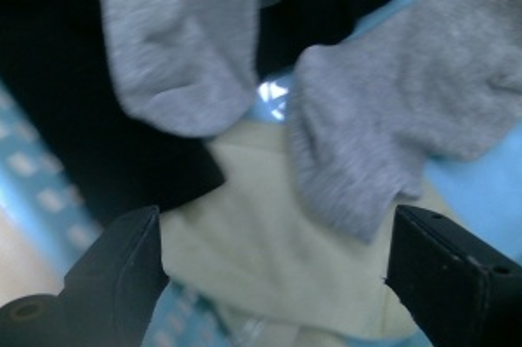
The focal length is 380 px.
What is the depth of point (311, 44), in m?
0.167
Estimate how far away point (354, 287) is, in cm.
18.2
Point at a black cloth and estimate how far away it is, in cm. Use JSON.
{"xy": [136, 169], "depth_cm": 15.9}
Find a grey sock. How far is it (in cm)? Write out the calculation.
Location: (420, 91)
Edge pixels: (368, 33), (464, 158)
Span in the image = sqrt((464 - 368)**2 + (158 - 33)**2) = 158 px
Actual span ~ 7.6 cm
Distance from the camera = focal length * actual span / span in the image = 380 * 7.6 / 158 = 18.3 cm
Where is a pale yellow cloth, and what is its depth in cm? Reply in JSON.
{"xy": [287, 273], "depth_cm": 18.2}
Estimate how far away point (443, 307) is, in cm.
7.8
